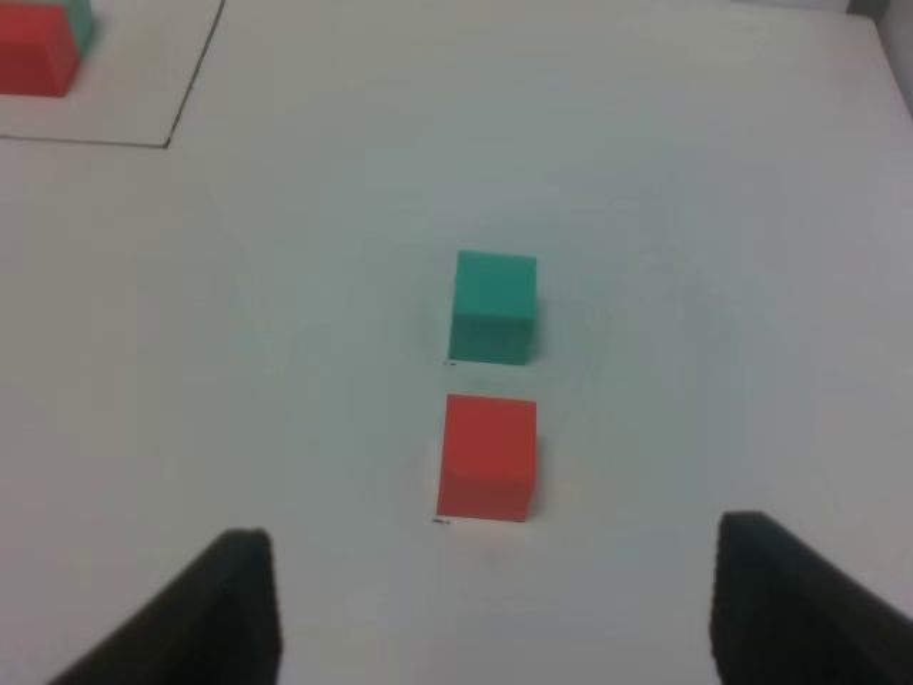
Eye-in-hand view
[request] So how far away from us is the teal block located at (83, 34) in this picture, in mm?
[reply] 571
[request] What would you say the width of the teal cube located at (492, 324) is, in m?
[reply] 0.039
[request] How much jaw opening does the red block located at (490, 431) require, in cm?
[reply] 4.0
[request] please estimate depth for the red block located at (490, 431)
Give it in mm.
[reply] 372
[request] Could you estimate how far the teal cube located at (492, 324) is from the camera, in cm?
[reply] 41.7
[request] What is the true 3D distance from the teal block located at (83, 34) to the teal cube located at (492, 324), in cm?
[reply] 36.1
